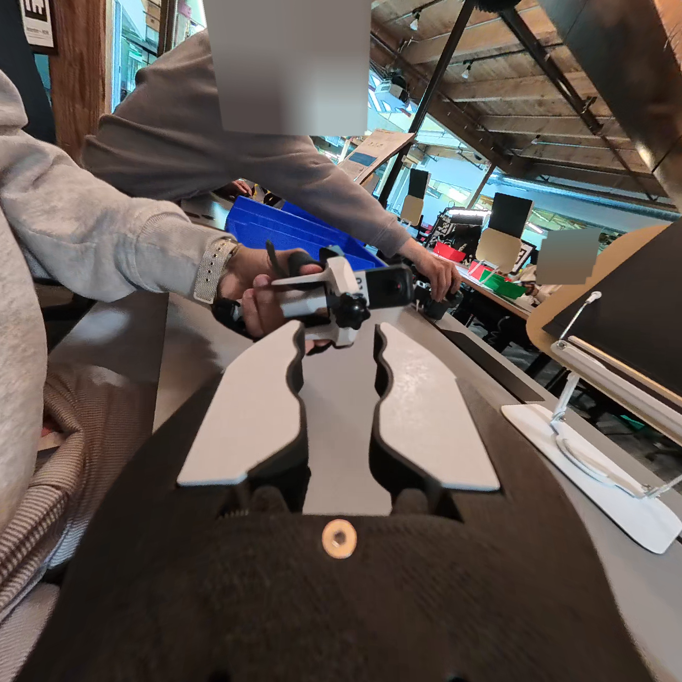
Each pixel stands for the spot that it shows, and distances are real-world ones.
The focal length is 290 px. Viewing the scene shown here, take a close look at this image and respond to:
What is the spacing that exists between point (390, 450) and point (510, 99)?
6.661 meters

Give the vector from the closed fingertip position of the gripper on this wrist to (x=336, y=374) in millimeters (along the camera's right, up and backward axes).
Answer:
(-6, -51, -231)

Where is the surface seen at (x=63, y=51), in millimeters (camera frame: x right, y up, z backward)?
(-1098, 1148, -1133)

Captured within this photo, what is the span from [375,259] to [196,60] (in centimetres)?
57.6

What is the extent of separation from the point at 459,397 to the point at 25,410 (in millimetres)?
286

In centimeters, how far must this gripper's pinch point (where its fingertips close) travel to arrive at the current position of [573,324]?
41.7

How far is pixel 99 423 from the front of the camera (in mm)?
298

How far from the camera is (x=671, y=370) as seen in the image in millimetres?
323

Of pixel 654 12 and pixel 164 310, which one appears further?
pixel 654 12

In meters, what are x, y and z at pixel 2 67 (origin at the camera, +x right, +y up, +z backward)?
(-0.827, 0.669, -0.699)

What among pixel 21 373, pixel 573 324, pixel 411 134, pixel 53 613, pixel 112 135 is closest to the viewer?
pixel 53 613

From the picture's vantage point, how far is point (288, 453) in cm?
7.0

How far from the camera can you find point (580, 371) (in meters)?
0.379

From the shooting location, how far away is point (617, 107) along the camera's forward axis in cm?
253.8

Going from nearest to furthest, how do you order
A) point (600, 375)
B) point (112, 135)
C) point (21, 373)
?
point (21, 373), point (600, 375), point (112, 135)

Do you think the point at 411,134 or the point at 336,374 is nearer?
the point at 336,374

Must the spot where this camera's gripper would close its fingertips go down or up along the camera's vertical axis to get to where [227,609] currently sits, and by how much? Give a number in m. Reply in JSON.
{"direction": "down", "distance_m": 0.047}

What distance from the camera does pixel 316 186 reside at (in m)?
0.709

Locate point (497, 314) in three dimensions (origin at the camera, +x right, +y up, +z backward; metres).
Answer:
(1.047, 0.175, -1.919)

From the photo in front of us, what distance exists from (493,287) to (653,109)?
262.7 centimetres

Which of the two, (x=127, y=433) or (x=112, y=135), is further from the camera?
(x=112, y=135)

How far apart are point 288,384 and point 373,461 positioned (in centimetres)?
3.4

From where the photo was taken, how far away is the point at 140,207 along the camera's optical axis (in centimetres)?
27.8

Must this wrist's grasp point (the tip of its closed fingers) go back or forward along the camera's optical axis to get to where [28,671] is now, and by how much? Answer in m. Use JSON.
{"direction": "back", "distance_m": 0.106}

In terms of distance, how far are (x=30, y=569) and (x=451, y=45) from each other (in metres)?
2.045

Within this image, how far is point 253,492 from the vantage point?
6.5 cm

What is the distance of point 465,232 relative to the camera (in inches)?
122.79
